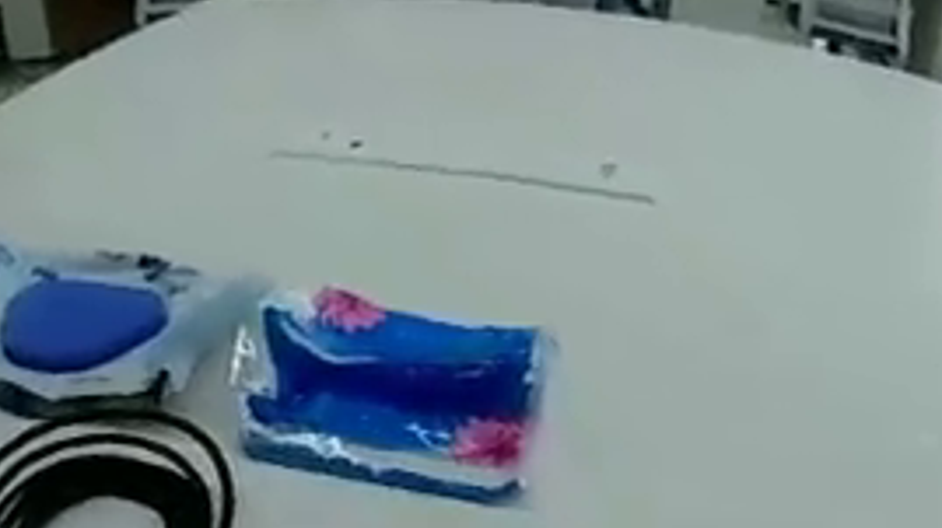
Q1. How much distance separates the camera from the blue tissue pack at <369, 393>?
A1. 32.4 centimetres.

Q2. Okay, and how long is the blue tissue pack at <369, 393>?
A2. 13.8 centimetres.

